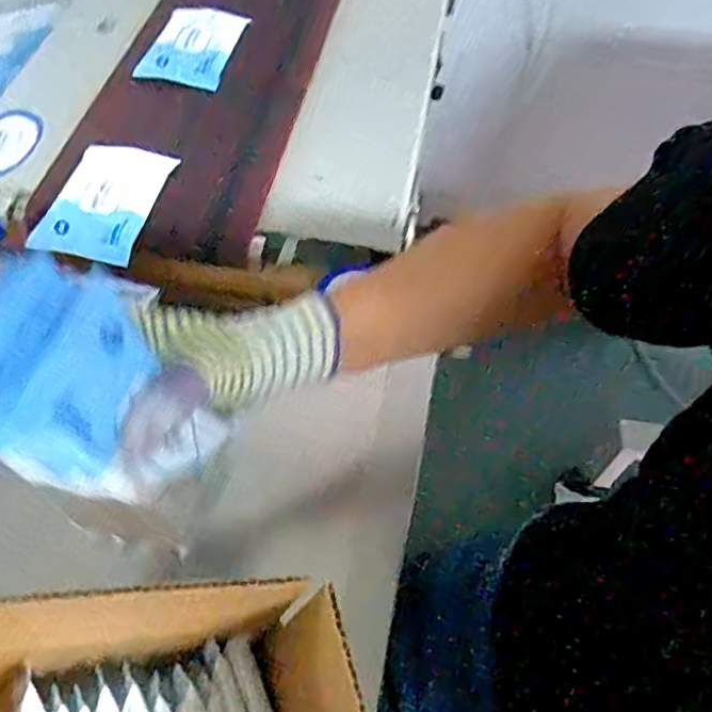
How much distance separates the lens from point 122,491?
27.9 centimetres

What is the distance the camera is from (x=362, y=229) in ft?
1.90

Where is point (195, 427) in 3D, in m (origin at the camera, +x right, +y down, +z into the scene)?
(-0.082, 0.036, 0.320)

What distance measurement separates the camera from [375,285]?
0.42m

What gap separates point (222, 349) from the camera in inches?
13.30

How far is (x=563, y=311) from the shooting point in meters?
0.38

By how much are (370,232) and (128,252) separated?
0.674 ft

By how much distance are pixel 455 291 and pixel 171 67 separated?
0.47 meters

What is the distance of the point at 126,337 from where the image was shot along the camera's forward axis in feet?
1.00

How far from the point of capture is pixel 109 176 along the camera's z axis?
21.97 inches

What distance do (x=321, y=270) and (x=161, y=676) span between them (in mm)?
353

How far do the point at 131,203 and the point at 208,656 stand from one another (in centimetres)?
37.3

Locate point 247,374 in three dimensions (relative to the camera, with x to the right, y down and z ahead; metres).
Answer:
(-0.058, 0.010, 0.338)

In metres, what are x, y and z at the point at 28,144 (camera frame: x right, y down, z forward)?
(-0.338, -0.218, 0.646)

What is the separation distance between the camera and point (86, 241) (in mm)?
523

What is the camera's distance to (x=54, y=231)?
0.52 m
